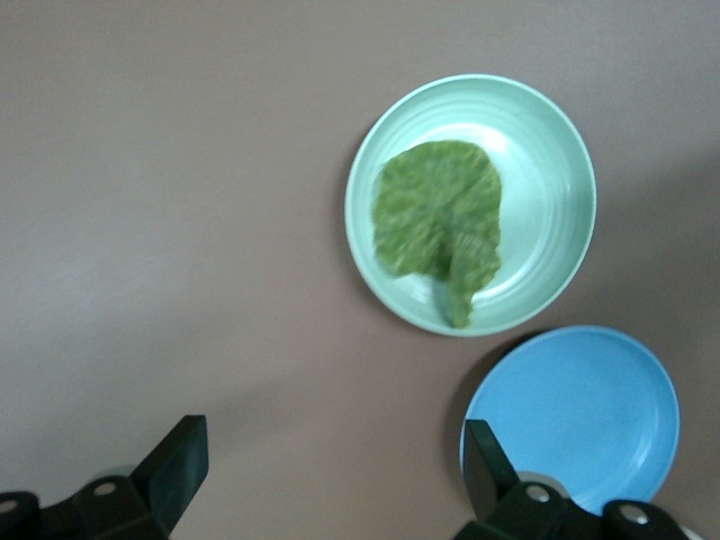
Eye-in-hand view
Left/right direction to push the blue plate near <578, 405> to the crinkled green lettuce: left.
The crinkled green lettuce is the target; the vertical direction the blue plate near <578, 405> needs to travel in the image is up.
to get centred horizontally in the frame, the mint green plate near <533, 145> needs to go left.
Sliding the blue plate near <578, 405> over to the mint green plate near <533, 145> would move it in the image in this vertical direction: up.
